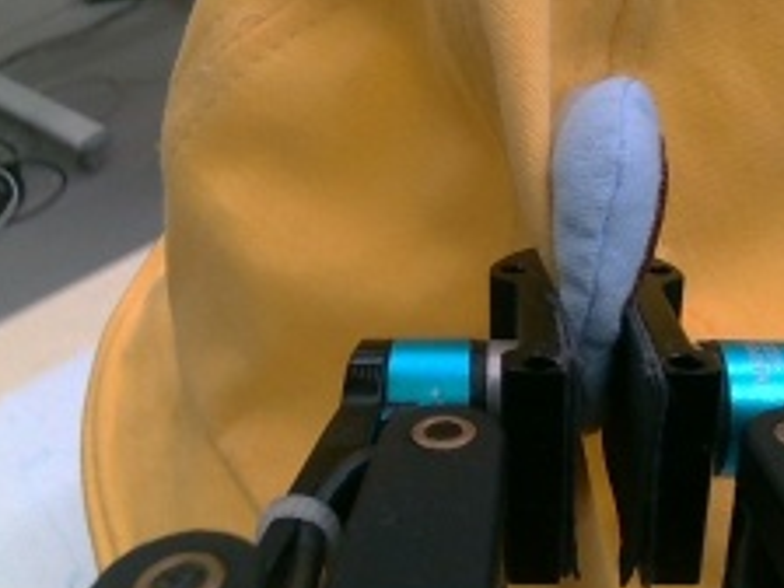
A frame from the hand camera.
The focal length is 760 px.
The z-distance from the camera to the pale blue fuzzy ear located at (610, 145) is 10 cm.
